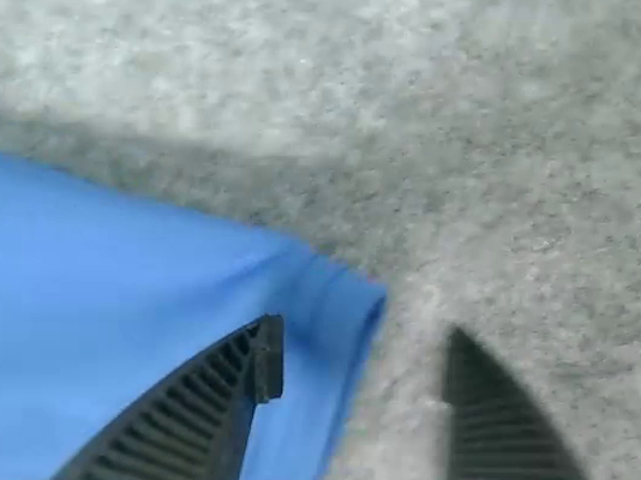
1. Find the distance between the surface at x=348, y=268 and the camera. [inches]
6.6 inches
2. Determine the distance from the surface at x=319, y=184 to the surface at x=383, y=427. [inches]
3.4 inches
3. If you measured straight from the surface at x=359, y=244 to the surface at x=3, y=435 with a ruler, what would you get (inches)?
5.1 inches
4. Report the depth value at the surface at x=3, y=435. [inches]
6.8 inches
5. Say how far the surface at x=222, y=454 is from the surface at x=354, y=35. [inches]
4.5 inches
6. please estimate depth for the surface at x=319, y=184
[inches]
6.4 inches
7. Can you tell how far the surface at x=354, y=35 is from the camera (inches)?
6.0 inches
